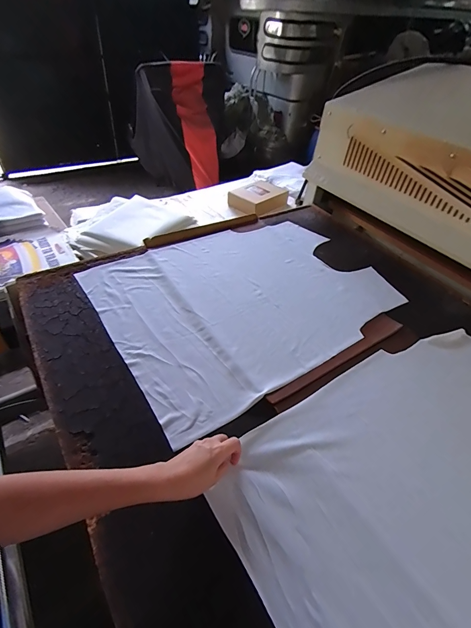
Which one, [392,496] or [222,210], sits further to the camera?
[222,210]

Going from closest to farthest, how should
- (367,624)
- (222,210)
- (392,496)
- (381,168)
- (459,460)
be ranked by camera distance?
(367,624) → (392,496) → (459,460) → (381,168) → (222,210)

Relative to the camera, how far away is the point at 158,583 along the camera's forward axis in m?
0.46

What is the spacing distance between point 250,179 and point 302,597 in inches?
77.79

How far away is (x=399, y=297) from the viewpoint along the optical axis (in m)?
0.86

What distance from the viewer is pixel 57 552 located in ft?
2.89

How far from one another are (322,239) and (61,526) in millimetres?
976

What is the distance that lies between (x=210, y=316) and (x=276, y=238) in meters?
0.42

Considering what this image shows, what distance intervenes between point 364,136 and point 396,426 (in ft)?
2.95

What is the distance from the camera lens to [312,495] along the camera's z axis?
497 millimetres

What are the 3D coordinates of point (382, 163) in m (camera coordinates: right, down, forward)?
(0.466, -0.477, 1.007)

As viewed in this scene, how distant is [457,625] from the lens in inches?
15.62

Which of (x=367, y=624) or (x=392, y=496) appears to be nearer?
(x=367, y=624)

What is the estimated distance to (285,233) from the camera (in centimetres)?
104.9

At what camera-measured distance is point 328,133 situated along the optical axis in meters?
1.12

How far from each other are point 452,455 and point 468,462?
0.092ft

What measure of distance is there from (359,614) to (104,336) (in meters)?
0.62

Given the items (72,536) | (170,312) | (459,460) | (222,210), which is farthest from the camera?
(222,210)

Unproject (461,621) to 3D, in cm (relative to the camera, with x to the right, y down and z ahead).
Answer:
(28.5, 38.7, 40.0)

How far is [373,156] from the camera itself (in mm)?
1019

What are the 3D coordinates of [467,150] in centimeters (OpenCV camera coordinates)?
(59.8, -42.1, 81.8)

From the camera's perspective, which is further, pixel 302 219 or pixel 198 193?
pixel 198 193

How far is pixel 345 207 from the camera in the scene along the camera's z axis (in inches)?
49.24
